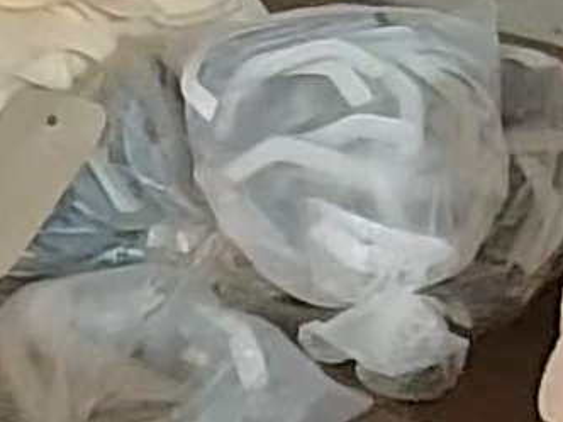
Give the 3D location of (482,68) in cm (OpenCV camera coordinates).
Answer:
(9.1, -6.5, 54.0)

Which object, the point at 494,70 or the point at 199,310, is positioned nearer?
the point at 199,310

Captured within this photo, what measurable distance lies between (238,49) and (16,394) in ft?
0.59

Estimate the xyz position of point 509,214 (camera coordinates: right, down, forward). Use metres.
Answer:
(0.100, 0.001, 0.526)

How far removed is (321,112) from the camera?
0.50 m

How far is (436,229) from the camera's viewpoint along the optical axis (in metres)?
0.48

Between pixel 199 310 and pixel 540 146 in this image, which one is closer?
pixel 199 310

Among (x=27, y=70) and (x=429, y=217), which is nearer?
(x=429, y=217)

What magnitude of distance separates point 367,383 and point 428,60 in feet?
0.47

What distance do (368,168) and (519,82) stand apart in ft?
0.40

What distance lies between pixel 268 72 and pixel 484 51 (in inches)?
4.14

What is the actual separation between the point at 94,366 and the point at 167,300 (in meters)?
0.04

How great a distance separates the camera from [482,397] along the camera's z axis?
0.51 meters

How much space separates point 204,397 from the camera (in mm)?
470

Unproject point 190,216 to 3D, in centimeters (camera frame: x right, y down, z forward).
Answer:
(-4.0, 0.2, 51.6)

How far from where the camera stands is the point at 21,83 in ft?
1.80

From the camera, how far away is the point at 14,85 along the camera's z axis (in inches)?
21.47

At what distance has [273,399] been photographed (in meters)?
0.47

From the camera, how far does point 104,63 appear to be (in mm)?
568

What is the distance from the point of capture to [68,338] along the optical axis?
0.46 meters
